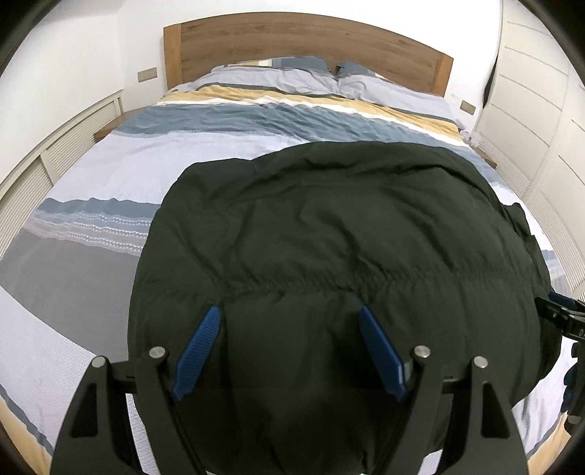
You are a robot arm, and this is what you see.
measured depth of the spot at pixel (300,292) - 0.129 m
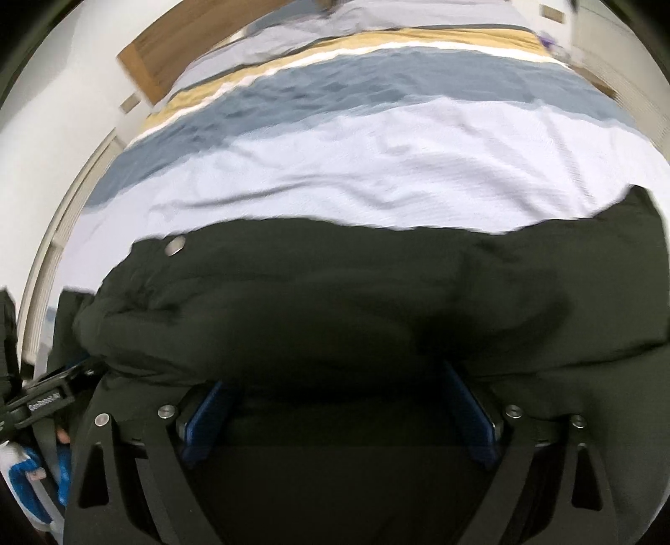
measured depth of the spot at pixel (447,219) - 0.185 m
